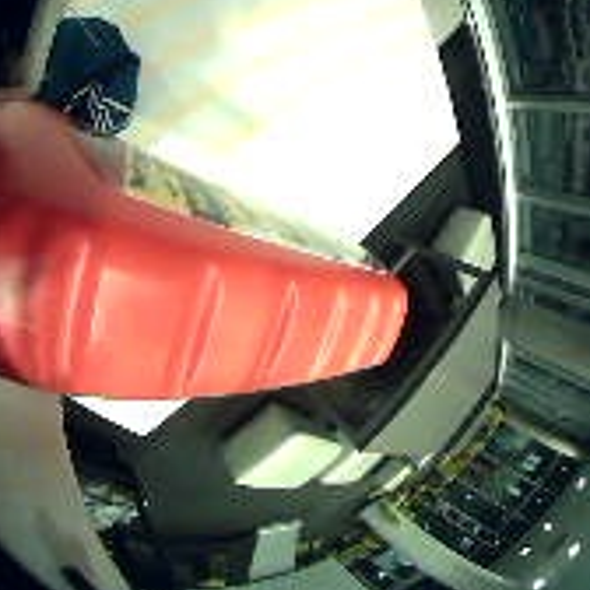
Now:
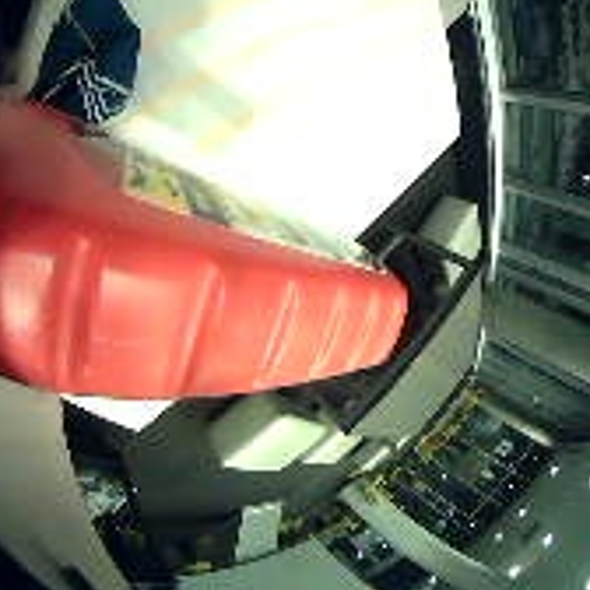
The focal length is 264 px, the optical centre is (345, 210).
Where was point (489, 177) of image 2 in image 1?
[500, 185]
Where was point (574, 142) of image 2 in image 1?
[585, 145]
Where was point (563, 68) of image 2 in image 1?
[568, 71]
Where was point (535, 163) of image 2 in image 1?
[547, 169]
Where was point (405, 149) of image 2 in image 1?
[405, 157]
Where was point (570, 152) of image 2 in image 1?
[583, 156]
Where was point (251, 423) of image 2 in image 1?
[265, 440]
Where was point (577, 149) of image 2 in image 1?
[589, 151]
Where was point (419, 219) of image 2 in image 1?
[432, 232]
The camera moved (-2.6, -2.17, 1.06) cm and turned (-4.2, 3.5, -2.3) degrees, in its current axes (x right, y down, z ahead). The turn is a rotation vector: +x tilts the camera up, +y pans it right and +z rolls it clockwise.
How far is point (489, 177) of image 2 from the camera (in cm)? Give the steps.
In image 1: (500, 185)
Lens distortion: too large to triangulate
Depth by eye ≈ 201.8 cm
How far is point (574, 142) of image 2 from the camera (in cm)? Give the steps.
In image 1: (585, 145)
Lens distortion: too large to triangulate
Depth by eye ≈ 242.5 cm
